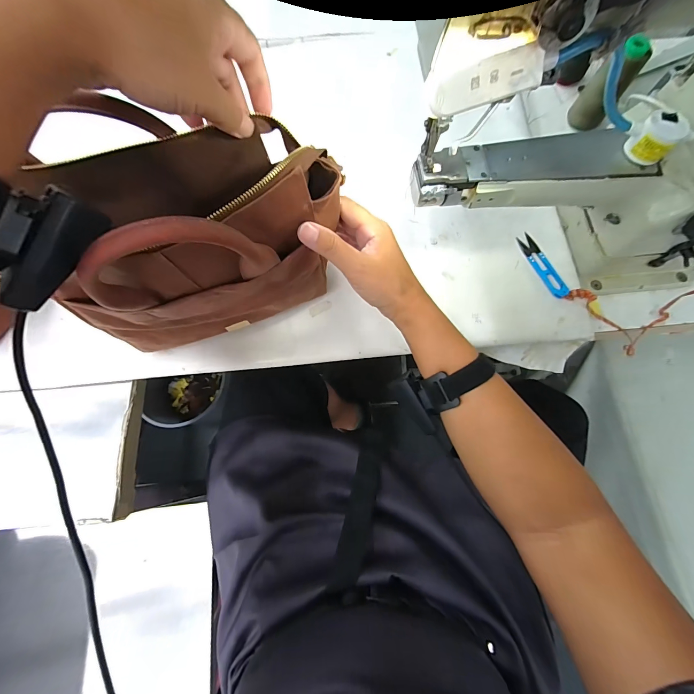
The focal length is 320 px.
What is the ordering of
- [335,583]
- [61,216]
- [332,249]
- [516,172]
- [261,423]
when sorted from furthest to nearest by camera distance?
[261,423]
[335,583]
[516,172]
[332,249]
[61,216]

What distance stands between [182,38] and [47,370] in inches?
18.20

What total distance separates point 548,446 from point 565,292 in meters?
0.226

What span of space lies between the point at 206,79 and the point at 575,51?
9.22 inches

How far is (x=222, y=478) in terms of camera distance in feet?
1.595

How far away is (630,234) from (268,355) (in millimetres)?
443

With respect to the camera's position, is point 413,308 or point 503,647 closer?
point 413,308

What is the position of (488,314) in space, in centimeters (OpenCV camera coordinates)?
(18.4, -4.3, 42.3)

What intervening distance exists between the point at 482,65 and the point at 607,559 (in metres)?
0.348

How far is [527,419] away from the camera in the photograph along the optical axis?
0.301m

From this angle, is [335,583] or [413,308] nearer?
[413,308]

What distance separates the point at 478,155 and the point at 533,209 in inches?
7.86

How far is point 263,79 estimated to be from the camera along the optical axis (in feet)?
0.815

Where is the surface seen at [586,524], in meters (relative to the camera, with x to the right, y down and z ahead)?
(0.191, 0.141, 0.259)

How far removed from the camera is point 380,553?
0.408m

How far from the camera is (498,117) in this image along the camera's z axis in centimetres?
50.4

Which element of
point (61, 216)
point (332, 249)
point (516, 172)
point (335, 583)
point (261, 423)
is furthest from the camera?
point (261, 423)

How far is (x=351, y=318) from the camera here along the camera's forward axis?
16.72 inches

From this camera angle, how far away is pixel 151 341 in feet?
1.191

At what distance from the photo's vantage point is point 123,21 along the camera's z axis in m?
0.147

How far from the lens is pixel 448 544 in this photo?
413 mm

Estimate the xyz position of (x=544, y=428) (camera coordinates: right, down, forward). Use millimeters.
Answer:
(182, 75, 299)

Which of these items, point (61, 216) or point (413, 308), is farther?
point (413, 308)
